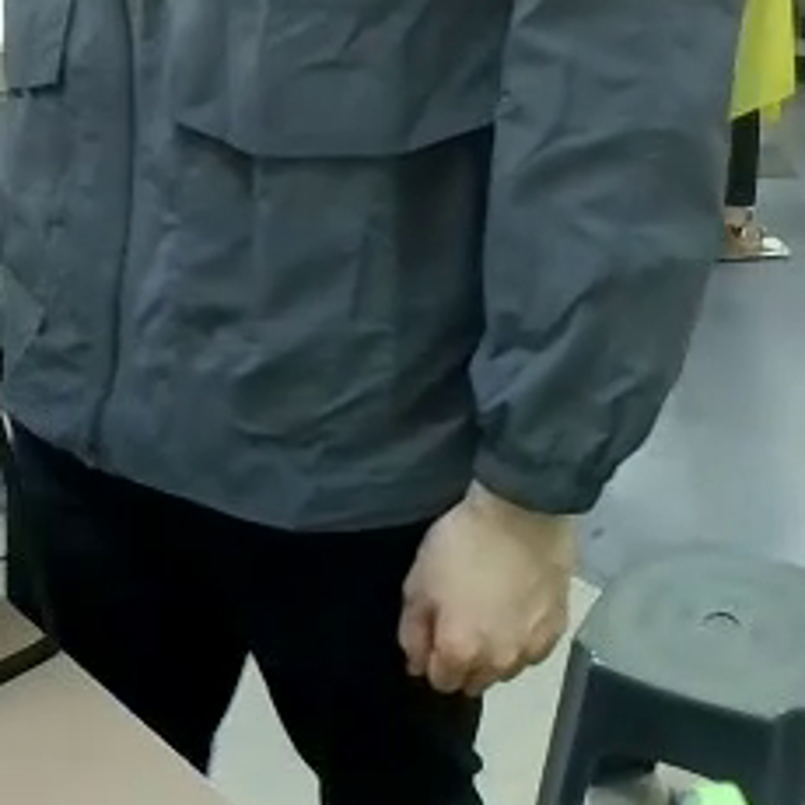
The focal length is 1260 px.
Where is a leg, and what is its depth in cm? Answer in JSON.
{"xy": [390, 743], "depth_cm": 80.7}
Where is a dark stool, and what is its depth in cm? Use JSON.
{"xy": [715, 663], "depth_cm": 113.1}
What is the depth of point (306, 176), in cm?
56.8
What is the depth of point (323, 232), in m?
0.579
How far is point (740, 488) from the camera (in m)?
2.059
